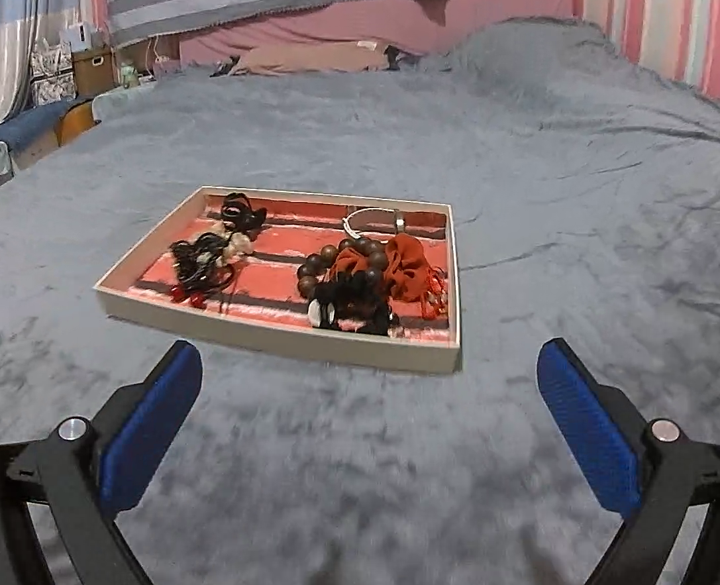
(1) Please report the distance between the lens and the surface at (483, 349).
Solution: 0.332m.
(2) depth check: the surface at (375, 86) vs the surface at (270, 411), which is farther
Solution: The surface at (375, 86).
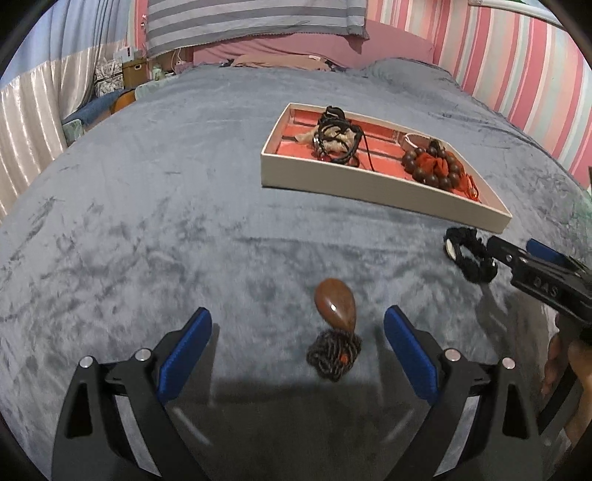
(3) Please report the distance between the lens and the surface at (396, 79).
Solution: 1.006m.
(4) depth check: the surface at (195, 342) vs the surface at (281, 335), which is farther
Solution: The surface at (281, 335).
